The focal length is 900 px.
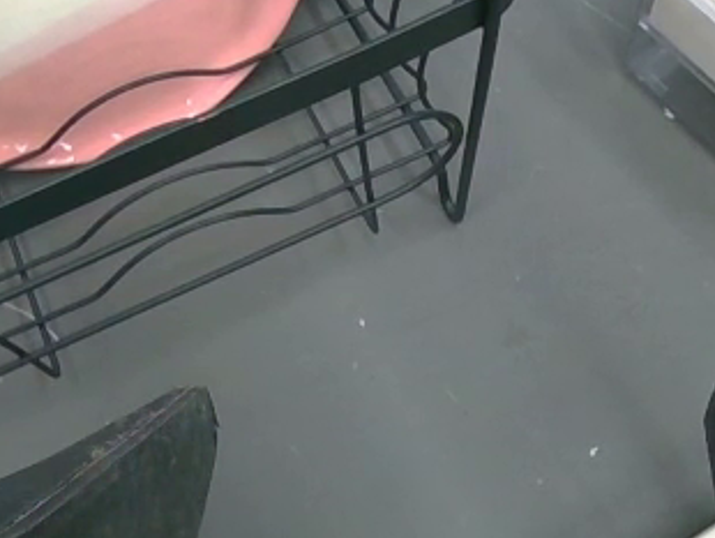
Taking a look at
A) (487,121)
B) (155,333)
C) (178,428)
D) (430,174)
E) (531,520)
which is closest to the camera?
(178,428)

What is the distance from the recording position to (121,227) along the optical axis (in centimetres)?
39.8

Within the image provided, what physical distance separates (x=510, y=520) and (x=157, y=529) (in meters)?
0.23

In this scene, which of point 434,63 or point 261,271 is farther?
point 434,63

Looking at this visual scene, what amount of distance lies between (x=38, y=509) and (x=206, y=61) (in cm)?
32.8

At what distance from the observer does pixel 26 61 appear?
0.38 m

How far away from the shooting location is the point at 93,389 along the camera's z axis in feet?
1.23

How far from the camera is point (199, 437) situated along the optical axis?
147 millimetres

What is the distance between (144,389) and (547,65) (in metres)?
0.23

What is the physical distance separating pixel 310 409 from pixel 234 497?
44mm

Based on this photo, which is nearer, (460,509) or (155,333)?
(460,509)

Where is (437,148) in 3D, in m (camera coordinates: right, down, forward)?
(0.034, -0.051, 0.383)

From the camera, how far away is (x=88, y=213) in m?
0.40

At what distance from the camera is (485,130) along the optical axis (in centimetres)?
40.4

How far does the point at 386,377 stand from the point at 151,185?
0.438 ft

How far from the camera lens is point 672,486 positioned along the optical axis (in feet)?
1.09

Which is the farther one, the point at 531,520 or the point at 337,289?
the point at 337,289

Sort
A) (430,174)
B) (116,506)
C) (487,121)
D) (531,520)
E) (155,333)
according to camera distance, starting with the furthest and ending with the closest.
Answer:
(487,121), (155,333), (430,174), (531,520), (116,506)

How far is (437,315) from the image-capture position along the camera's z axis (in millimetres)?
371

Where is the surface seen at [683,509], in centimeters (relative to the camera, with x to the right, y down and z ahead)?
(12.4, 9.1, 32.9)

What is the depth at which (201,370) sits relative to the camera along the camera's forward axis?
37.3 cm

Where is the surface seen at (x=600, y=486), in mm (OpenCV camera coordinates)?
(93, 83, 336)

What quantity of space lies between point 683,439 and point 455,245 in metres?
0.12
